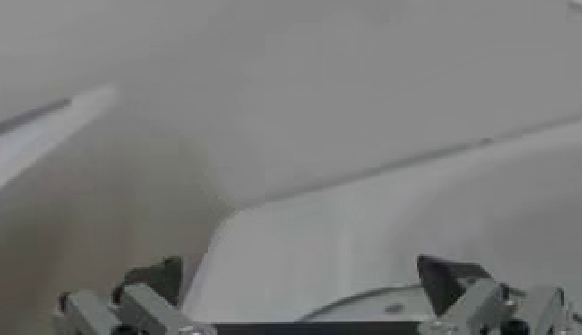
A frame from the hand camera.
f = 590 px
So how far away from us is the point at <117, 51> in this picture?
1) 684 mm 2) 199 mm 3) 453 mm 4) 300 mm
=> 1) 684 mm
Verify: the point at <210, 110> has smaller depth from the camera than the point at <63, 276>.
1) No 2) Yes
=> 2) Yes
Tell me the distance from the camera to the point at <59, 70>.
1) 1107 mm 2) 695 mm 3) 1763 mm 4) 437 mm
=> 2) 695 mm
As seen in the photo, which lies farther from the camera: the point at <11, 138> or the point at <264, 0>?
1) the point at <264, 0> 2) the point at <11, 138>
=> 1) the point at <264, 0>
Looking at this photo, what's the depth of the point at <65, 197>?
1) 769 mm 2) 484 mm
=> 1) 769 mm
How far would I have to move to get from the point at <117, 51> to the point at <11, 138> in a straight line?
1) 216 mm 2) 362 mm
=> 1) 216 mm
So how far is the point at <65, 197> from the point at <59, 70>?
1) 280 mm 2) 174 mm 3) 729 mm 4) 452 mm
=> 2) 174 mm
